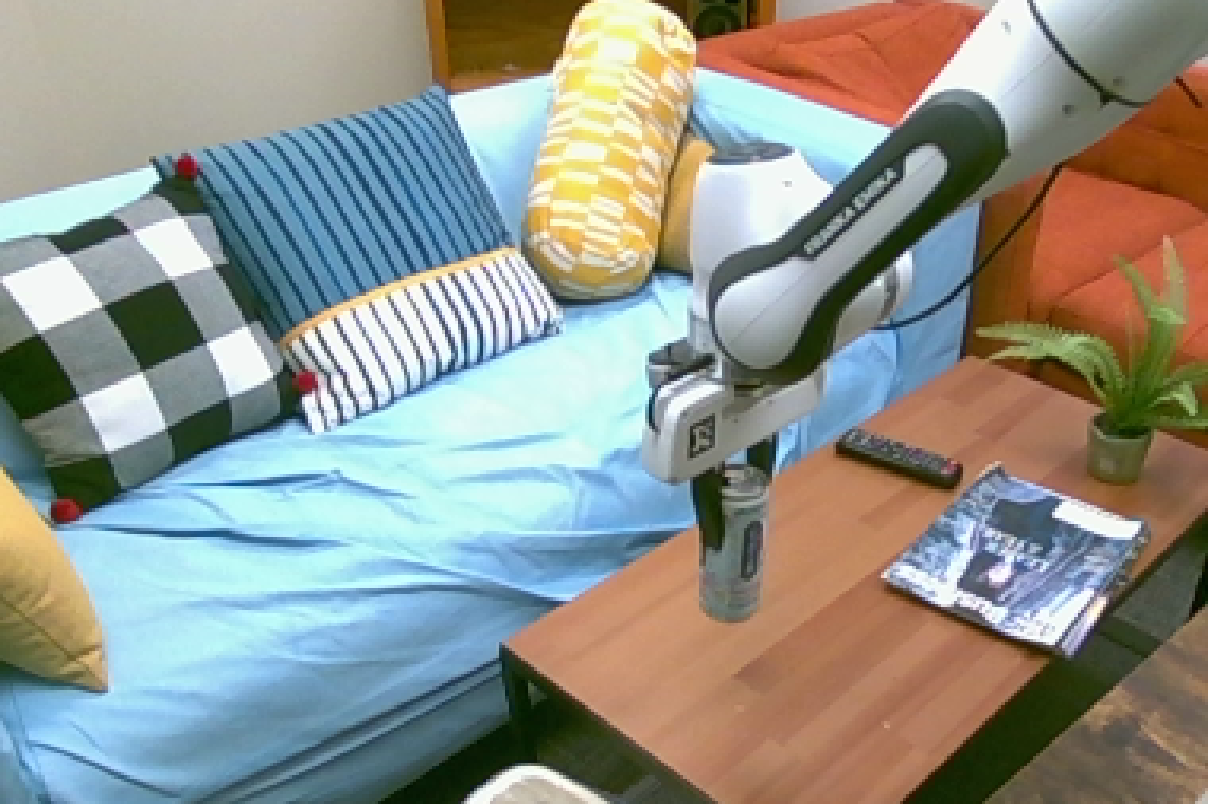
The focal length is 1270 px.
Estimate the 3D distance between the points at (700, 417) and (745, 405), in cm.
5.4
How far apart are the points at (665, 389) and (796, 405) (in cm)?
15.8
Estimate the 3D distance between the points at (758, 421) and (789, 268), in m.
0.25
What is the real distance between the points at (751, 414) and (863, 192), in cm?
30.1
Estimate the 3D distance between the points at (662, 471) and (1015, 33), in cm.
43.4
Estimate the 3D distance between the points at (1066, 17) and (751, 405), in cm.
42.4
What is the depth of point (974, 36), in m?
0.77
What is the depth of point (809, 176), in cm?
94.1
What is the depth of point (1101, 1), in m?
0.72
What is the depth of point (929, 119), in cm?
76.3
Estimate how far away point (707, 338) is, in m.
1.00
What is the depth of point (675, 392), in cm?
99.8
